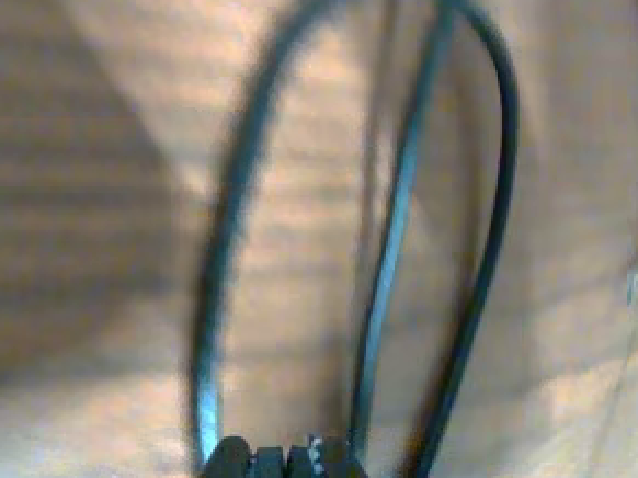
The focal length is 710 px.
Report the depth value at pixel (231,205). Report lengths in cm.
12.4 cm

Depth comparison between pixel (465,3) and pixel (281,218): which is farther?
Pixel (465,3)

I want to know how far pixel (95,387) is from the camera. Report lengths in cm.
10.8 cm

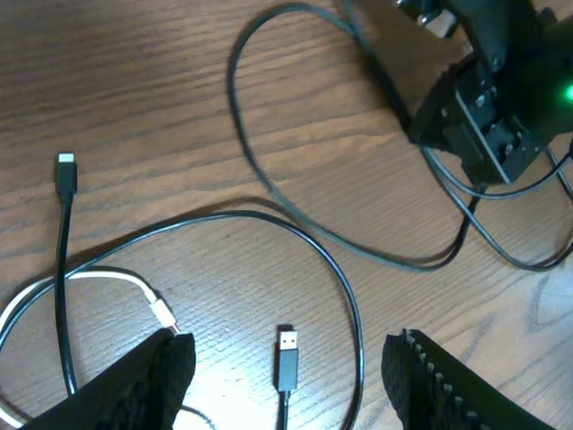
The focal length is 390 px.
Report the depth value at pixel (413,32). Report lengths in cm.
32.3 cm

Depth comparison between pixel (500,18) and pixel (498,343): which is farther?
Pixel (498,343)

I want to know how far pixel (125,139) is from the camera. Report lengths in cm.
23.5 cm

